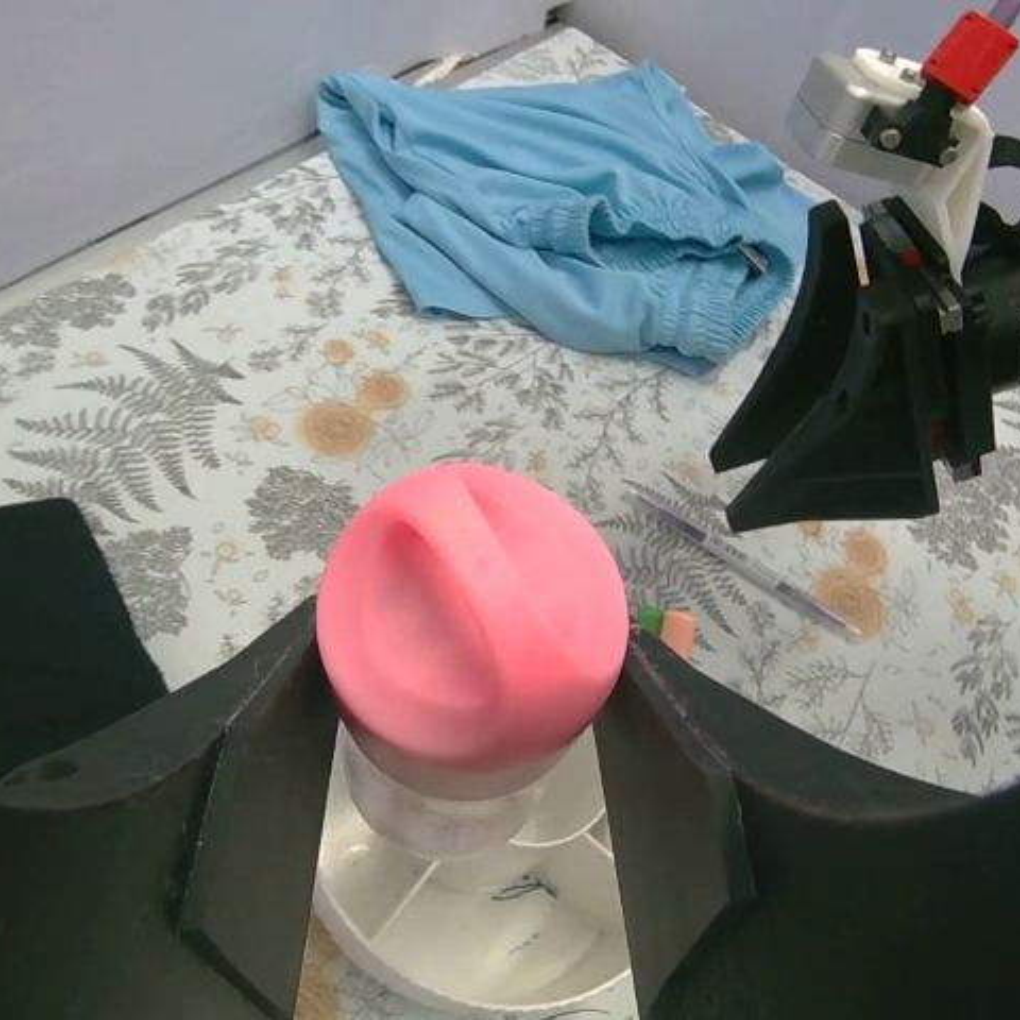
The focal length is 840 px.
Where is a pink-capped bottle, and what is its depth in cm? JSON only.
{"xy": [472, 596], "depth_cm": 10.2}
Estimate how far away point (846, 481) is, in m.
0.326
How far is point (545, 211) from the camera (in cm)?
55.3
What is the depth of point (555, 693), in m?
0.103
